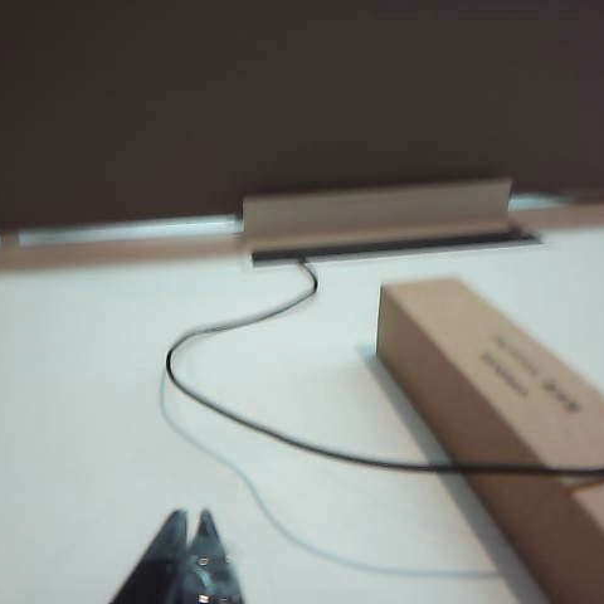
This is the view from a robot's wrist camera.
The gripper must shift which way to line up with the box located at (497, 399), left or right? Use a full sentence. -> The lateral correction needed for the box is to the right.
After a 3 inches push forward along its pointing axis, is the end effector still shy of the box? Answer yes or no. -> Yes
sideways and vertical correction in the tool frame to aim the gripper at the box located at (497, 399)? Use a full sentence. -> To center the box located at (497, 399) on the tool axis, the gripper moves 5.8 inches right and 4.9 inches down.
